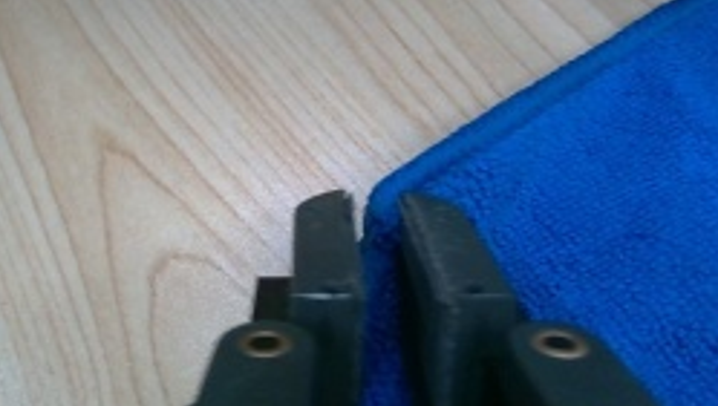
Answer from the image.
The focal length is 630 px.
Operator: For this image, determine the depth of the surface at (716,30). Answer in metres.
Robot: It's roughly 0.144 m from the lens.
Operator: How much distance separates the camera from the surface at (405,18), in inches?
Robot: Close to 5.7 in.
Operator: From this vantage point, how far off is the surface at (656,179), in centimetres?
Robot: Estimated at 12.6 cm.
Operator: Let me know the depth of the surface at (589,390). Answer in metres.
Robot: The surface at (589,390) sits about 0.062 m away.
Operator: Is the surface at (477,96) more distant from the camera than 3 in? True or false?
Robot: True.
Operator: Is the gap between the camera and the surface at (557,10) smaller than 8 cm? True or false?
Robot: False.
